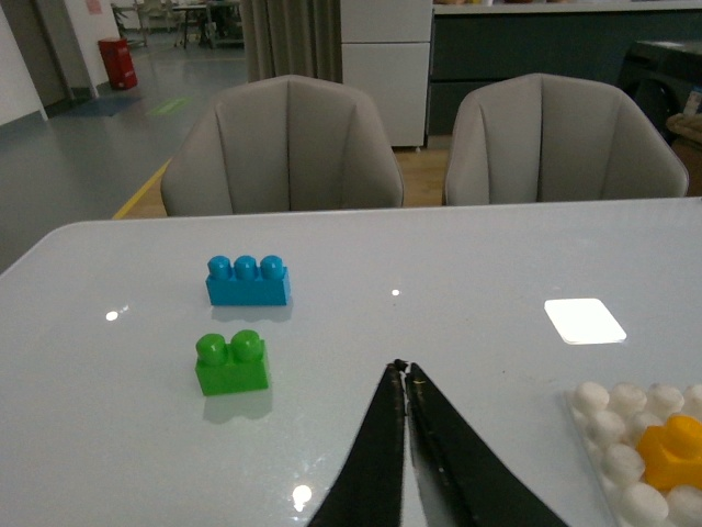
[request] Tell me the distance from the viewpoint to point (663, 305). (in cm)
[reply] 53.8cm
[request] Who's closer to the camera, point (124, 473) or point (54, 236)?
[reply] point (124, 473)
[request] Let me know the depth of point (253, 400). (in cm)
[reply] 42.4cm
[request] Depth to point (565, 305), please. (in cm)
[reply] 54.2cm
